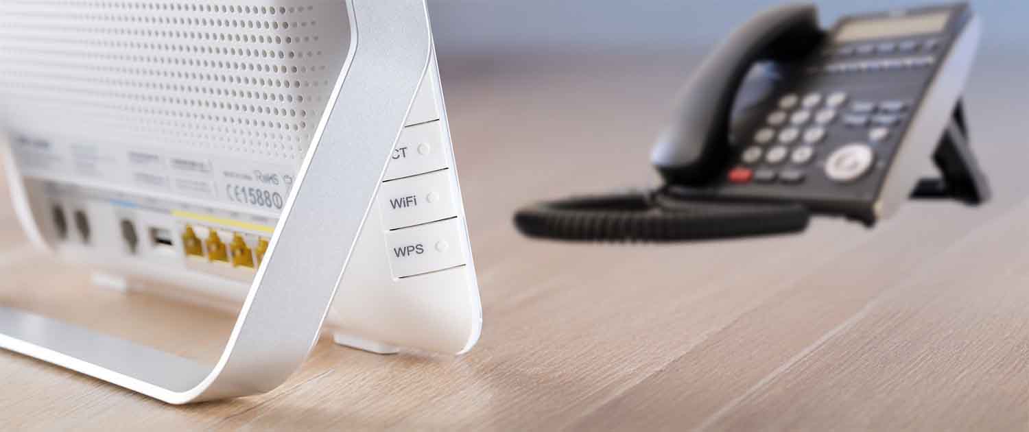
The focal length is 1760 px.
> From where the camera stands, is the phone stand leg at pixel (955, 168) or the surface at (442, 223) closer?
The closer one is the surface at (442, 223).
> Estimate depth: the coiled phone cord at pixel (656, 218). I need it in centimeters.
112.6 cm.
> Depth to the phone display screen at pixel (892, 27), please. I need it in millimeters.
Roughly 1204 mm.
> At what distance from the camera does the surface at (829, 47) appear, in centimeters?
About 122.0 cm.
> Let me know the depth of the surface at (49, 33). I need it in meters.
The surface at (49, 33) sits about 0.997 m away.
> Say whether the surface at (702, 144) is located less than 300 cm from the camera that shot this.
Yes.
